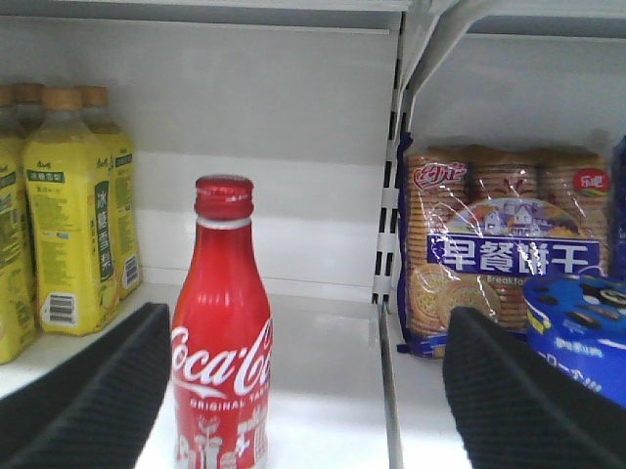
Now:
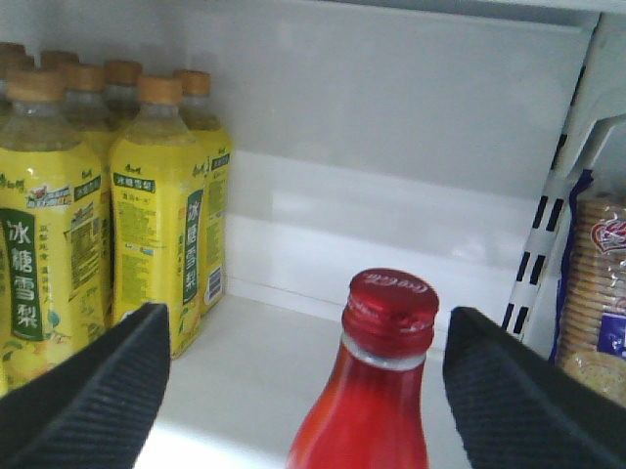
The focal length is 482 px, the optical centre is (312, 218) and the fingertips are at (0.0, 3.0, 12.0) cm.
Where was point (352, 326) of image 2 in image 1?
[200, 207]
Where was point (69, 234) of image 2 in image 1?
out of view
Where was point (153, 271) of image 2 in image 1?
[70, 252]
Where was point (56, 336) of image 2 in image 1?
out of view
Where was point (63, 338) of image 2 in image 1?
out of view
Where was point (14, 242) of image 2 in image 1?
out of view
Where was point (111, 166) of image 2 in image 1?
[24, 166]
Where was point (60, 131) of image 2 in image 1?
out of view
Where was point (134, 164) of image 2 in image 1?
[44, 160]
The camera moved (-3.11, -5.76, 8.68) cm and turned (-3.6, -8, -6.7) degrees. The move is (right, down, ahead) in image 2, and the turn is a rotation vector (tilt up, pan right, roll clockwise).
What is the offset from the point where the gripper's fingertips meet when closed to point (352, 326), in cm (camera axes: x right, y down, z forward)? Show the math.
In image 1: (200, 207)
Lens distortion: small
Corrected for the turn = (200, 207) rotated by (3.6, 8, 6.7) degrees = (272, 168)
Shift in y = 168 - 326 = -158 px
Pixels from centre = 168 - 218 = -50 px
Depth = (focal length * move down - pixels from centre * move ahead) / shift = (482 * (-5.76) - (-50) * 8.68) / (-158) = (-2776.32 - (-434)) / (-158) = -2342.32 / (-158) = 14.8 cm
Right of the camera = (x - centre x) * depth / focal length = (352 - 312) * 14.8 / 482 = 1.2 cm
Down from the camera = (y - centre y) * depth / focal length = (326 - 218) * 14.8 / 482 = 3.3 cm
From the fingertips = (right, down, depth) - fingertips = (1.2, 3.3, 14.8) - (0.0, 3.0, 12.0) = (1.2, 0.3, 2.8) cm
Between the fingers? no
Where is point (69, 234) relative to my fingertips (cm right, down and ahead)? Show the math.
In image 1: out of view, so can't triangulate
Estimated depth ≈ 30.6 cm
Right of the camera = (x - centre x) * depth / focal length = (69 - 312) * 30.6 / 482 = -15.4 cm
Down from the camera = (y - centre y) * depth / focal length = (234 - 218) * 30.6 / 482 = 1.0 cm
From the fingertips = (right, down, depth) - fingertips = (-15.4, 1.0, 30.6) - (0.0, 3.0, 12.0) = (-15.4, -2.0, 18.6) cm
Between the fingers? no
